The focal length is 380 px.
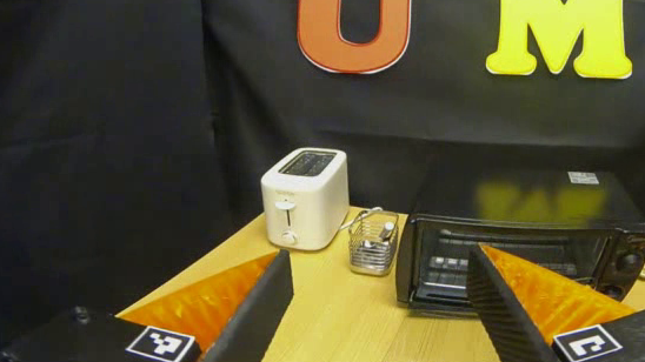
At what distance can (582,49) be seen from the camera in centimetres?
59.6

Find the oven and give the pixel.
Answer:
(525,234)

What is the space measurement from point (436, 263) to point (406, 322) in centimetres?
11.3

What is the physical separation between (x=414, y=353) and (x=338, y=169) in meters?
0.394

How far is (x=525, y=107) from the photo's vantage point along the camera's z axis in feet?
2.232

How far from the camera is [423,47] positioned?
0.719 meters

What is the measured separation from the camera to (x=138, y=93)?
730 mm

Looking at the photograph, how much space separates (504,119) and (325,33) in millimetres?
450

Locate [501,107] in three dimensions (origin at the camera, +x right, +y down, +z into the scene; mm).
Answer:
(371, -162, 701)

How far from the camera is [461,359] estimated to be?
41.8 cm

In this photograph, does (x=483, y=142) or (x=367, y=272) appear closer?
(x=367, y=272)

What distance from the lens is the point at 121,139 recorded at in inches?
29.03

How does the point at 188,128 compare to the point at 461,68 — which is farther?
the point at 188,128

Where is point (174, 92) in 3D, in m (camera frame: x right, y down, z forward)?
(-0.345, -0.210, 0.796)

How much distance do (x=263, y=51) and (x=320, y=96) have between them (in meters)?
0.183

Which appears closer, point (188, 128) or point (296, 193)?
point (296, 193)

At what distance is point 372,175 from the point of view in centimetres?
86.9

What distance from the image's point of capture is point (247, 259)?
0.654 metres
